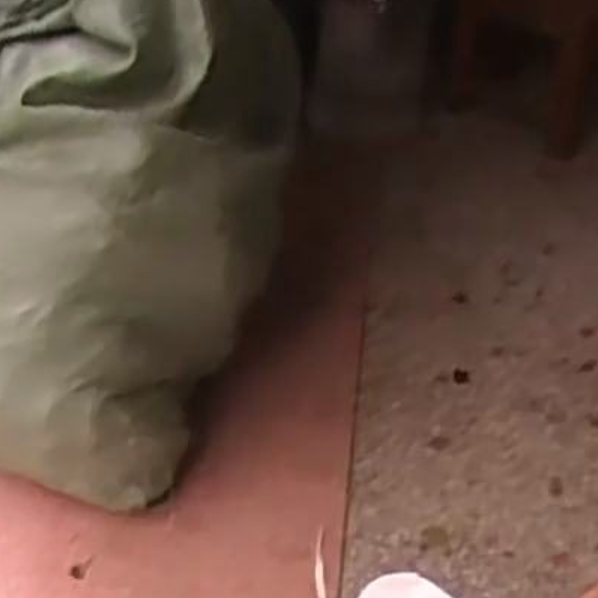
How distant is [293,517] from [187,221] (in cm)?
38.5

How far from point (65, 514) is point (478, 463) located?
0.528m

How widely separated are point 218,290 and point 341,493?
0.973ft

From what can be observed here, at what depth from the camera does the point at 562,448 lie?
4.682 feet

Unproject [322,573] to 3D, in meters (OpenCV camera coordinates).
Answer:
(0.026, 0.307, 1.182)

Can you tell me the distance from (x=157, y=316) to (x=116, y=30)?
1.070 feet

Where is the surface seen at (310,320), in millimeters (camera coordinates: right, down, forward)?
(15, 30, 1442)

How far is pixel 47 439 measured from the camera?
3.676 feet

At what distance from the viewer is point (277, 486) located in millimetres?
1308

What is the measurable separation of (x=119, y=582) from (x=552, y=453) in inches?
23.81

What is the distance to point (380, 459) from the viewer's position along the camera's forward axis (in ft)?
4.418

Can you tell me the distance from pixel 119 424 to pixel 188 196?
0.279 meters

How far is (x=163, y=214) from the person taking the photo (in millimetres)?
1169

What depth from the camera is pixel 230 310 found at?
52.78 inches

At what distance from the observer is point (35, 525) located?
1.180 meters

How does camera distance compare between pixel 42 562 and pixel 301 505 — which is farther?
pixel 301 505

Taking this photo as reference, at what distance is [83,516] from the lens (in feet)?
3.961

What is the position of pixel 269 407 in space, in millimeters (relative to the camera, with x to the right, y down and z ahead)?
(-39, 143, 1391)

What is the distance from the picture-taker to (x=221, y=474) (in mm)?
1306

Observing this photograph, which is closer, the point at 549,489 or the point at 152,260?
the point at 152,260

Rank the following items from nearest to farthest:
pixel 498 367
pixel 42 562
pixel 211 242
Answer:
pixel 42 562 < pixel 211 242 < pixel 498 367

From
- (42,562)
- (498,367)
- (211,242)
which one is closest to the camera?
(42,562)

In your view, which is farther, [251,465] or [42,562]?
[251,465]
